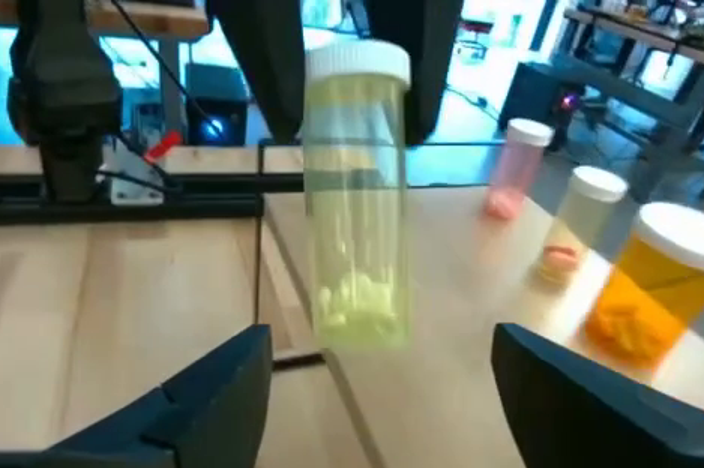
If someone meant to list the orange bottle at (659,285) and the yellow medicine bottle at (355,225) from left to right but mistakenly went right to left, which would they name first, the yellow medicine bottle at (355,225) or the orange bottle at (659,285)? Answer: The orange bottle
Which of the yellow medicine bottle at (355,225) or the orange bottle at (659,285) could the wrist camera touch with a longer straight move? Answer: The orange bottle
If the image were mistakenly rotated 180 degrees, which side of centre would the orange bottle at (659,285) land on, right or left? Answer: Left
If this photo were converted to a disparity image with closer points shown lighter, which would be lighter, the yellow medicine bottle at (355,225) or the orange bottle at (659,285)? Answer: The yellow medicine bottle
